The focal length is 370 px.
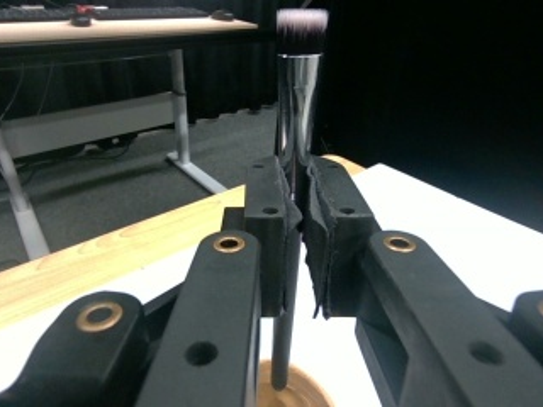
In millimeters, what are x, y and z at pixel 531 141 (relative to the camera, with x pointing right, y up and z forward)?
(554, 132, 785)

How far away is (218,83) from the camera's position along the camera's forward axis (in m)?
2.24

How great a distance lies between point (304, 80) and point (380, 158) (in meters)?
1.14

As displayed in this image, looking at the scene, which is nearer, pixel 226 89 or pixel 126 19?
pixel 126 19

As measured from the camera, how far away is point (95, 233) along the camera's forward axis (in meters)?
1.42

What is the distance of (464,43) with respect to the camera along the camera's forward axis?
865 millimetres

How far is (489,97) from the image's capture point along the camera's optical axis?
0.84m

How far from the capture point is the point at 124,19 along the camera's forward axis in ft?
4.13

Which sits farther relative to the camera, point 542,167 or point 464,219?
point 542,167

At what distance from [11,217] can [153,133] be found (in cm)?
97.3

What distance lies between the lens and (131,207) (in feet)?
5.16

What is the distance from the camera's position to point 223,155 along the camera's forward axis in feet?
6.66

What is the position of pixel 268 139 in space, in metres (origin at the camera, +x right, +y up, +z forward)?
(-0.016, 0.387, 2.247)

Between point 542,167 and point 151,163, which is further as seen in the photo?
point 151,163

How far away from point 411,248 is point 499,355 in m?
0.03

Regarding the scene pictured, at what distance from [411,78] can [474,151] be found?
0.27 meters

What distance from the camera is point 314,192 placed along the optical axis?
3.85 inches

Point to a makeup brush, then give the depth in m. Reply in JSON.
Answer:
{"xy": [292, 128], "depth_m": 0.097}
